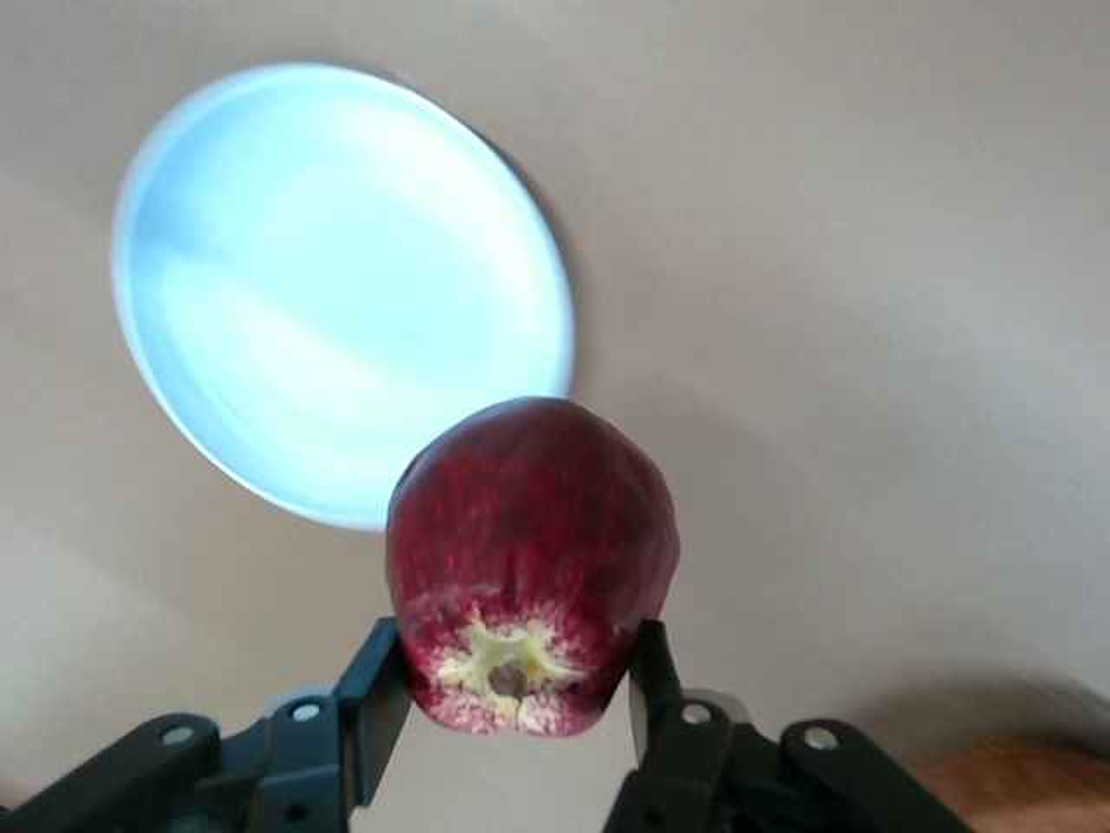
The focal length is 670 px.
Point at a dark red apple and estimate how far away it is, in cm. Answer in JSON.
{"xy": [533, 537], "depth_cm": 12.7}
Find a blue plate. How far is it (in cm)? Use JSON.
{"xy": [340, 278], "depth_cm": 30.0}
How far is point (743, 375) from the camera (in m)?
0.31
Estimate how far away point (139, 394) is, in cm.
34.0
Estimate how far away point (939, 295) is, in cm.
28.4
